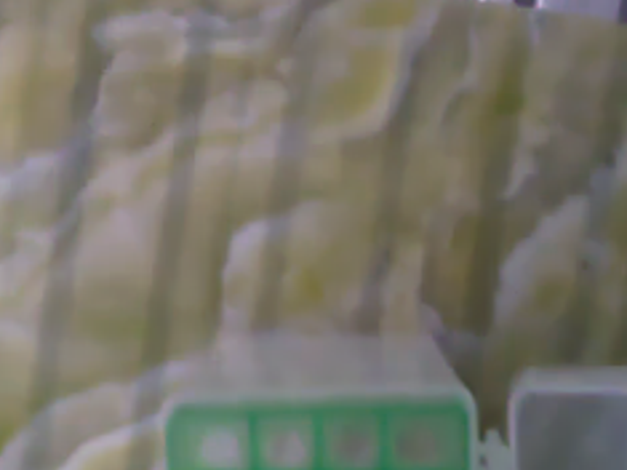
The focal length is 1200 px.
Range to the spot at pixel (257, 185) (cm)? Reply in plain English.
Looking through the camera, the spot at pixel (257, 185) is about 46.1 cm away.
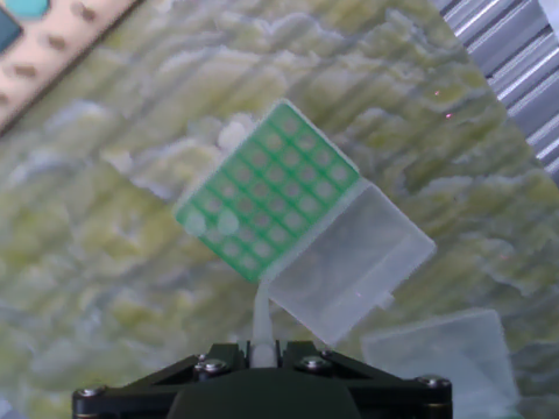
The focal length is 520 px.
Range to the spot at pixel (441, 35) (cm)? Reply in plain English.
Looking through the camera, the spot at pixel (441, 35) is about 51.2 cm away.
